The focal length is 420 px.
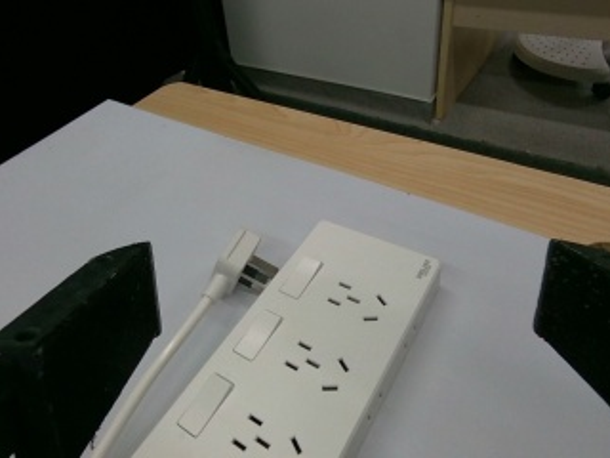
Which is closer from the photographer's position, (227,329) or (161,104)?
(227,329)

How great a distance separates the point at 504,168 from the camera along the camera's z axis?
364 millimetres

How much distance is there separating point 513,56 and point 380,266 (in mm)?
1851

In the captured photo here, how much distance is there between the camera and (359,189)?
1.112 feet

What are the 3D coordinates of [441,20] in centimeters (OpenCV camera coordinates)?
(41.2, -63.2, 124.2)

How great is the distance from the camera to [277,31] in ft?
5.143

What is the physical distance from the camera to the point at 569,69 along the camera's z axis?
1430mm

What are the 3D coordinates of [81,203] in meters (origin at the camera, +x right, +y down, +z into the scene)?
(-0.204, -0.023, 0.377)

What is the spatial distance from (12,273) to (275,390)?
0.250 metres

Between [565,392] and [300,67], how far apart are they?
1.607 metres

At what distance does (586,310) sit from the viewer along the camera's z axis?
0.082 m

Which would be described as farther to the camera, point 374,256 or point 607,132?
point 607,132

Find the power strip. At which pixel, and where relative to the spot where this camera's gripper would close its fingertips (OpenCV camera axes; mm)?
(304, 367), offset (-11, 64, 99)

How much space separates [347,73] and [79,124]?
1226 millimetres

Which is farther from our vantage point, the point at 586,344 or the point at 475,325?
the point at 475,325

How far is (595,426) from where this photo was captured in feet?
0.645

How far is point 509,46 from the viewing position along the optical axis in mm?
1789

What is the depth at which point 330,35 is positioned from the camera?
146.3 centimetres
